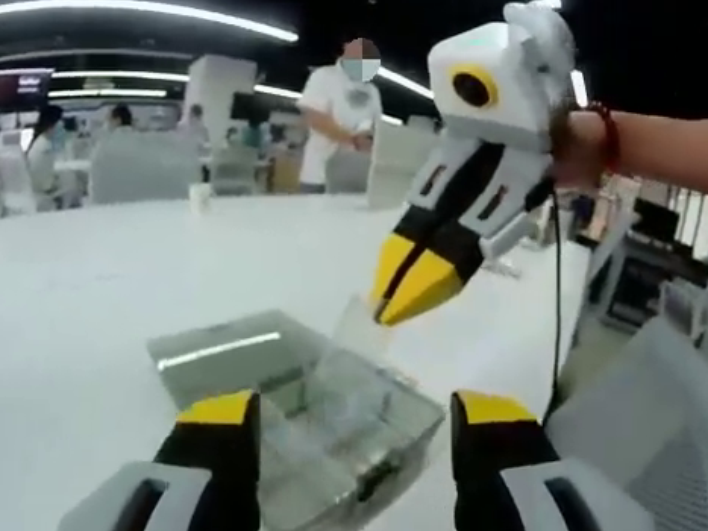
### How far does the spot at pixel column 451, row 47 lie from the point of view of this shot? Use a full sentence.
The spot at pixel column 451, row 47 has a depth from the camera of 13.6cm.

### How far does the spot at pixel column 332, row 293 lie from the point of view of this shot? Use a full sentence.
The spot at pixel column 332, row 293 has a depth from the camera of 52.2cm.

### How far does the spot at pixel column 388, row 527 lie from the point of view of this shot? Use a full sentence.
The spot at pixel column 388, row 527 has a depth from the camera of 17.1cm.

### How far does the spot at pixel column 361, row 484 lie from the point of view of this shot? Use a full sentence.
The spot at pixel column 361, row 484 has a depth from the camera of 16.6cm.

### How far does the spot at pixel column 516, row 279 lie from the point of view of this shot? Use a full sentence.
The spot at pixel column 516, row 279 has a depth from the camera of 72.2cm.

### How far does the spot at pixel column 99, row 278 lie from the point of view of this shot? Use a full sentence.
The spot at pixel column 99, row 278 has a depth from the camera of 41.3cm.

